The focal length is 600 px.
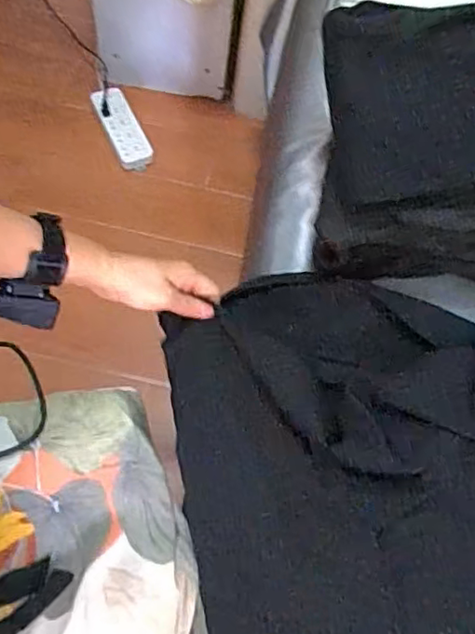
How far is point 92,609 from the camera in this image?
508mm

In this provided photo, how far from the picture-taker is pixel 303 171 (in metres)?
0.713

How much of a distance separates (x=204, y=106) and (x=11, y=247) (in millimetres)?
1071

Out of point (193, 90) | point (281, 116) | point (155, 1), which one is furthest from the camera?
point (193, 90)

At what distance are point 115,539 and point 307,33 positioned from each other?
79.9 centimetres

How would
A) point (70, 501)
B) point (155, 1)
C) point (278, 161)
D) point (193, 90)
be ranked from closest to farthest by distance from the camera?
point (70, 501) → point (278, 161) → point (155, 1) → point (193, 90)

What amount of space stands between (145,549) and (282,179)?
43.8cm

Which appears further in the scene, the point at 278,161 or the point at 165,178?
the point at 165,178

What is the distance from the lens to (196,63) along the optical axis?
1.431 meters

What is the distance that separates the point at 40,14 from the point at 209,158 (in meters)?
0.582

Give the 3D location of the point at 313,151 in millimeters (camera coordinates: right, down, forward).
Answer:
(92, -202, 712)

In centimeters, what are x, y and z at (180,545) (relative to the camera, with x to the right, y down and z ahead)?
(-5.1, 19.8, 55.5)

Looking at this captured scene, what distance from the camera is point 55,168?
146.7cm

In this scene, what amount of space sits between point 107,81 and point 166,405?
82.7cm

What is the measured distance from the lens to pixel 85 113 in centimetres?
142.4

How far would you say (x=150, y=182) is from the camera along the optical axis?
4.603 ft

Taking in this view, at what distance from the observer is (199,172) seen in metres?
1.377

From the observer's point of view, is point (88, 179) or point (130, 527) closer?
point (130, 527)

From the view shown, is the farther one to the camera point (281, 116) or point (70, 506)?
point (281, 116)

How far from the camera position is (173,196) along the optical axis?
1.383m

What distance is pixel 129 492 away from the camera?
1.846 feet

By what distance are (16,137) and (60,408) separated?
3.779 ft

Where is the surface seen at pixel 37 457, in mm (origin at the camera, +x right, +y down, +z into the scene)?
(-170, 117, 522)
